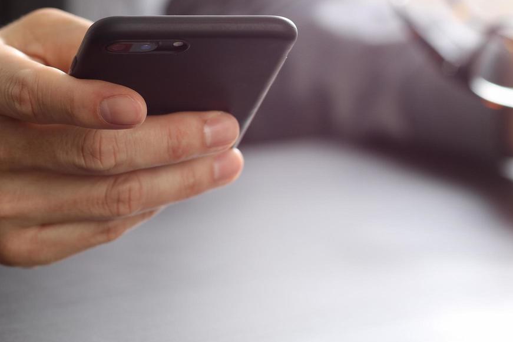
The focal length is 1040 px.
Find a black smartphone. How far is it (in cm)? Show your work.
Position in the image: (188, 59)
Opposite edges: (76, 56), (282, 62)
Apparent size = sqrt((282 - 76)^2 + (62 - 56)^2) = 206 px
True size: about 7.1 cm
Distance from the camera = focal length * true size / apparent size = 1040 * 7.1 / 206 = 35.8 cm
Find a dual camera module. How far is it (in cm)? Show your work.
Position in the image: (148, 46)
Opposite edges: (106, 47), (188, 45)
Apparent size = sqrt((188 - 106)^2 + (47 - 45)^2) = 82 px
True size: about 2.7 cm
Distance from the camera = focal length * true size / apparent size = 1040 * 2.7 / 82 = 34.2 cm
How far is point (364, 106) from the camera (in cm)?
76.6
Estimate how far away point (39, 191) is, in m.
0.393
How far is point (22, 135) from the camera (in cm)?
37.9
